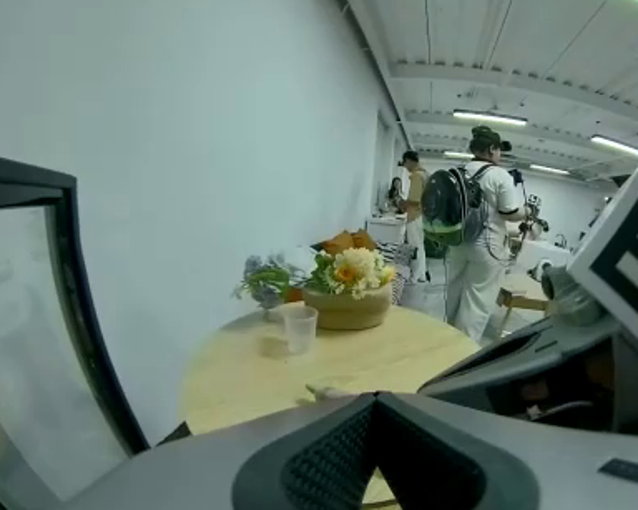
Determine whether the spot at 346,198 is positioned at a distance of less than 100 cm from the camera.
no

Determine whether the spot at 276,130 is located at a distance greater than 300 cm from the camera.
no

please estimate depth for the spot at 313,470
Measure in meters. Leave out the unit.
0.062

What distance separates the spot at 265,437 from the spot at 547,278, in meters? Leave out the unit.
0.170

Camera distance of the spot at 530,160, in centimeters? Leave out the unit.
339.7

